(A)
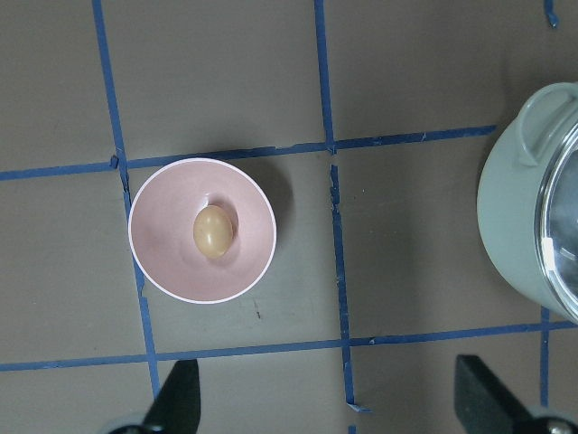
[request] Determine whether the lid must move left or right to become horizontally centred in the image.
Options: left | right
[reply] left
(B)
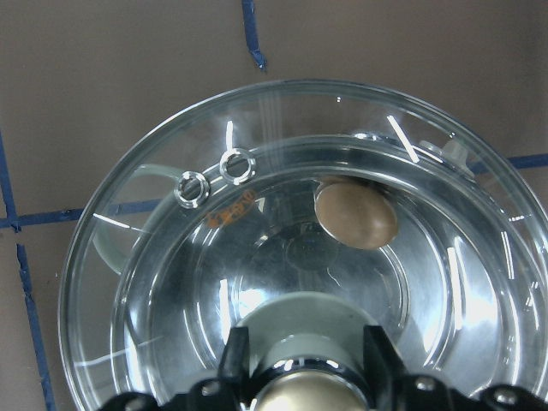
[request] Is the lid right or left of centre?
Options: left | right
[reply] left
